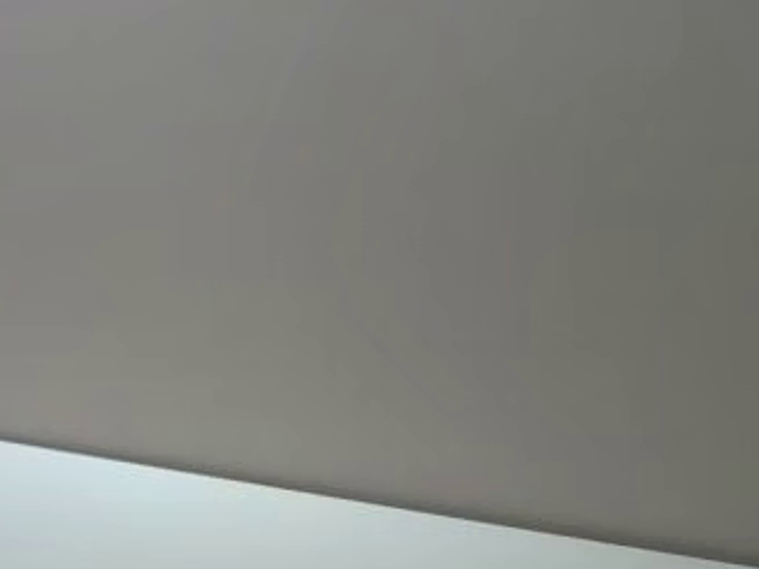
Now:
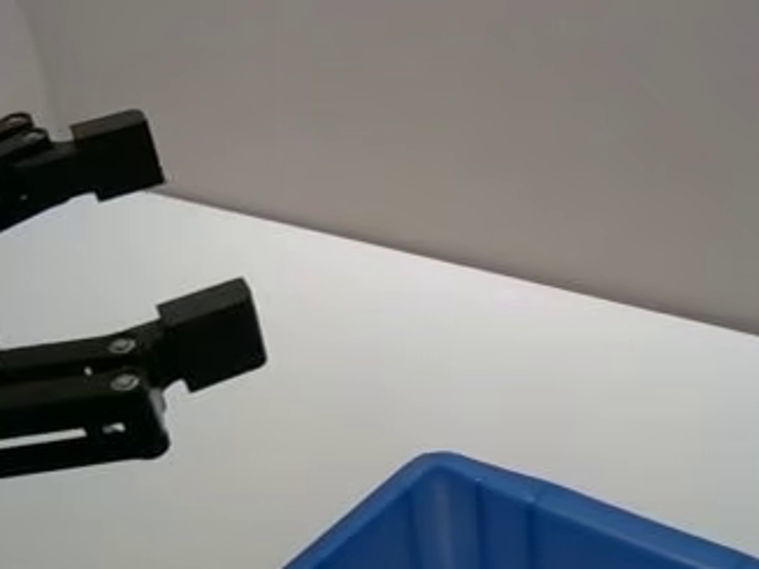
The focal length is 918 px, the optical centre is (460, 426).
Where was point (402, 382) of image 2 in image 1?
[15, 561]
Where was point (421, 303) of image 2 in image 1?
[40, 489]
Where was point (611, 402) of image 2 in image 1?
[213, 563]
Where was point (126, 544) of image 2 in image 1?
out of view
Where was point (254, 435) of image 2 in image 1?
out of view
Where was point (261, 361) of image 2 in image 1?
out of view
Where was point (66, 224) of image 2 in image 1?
out of view
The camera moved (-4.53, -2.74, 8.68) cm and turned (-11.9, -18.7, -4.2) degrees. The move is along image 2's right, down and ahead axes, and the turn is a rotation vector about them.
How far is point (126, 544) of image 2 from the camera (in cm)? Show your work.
Match in image 1: out of view, so can't triangulate
Estimated depth: about 43.0 cm
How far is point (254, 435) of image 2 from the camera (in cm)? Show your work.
Match in image 1: out of view, so can't triangulate
Estimated depth: about 49.0 cm
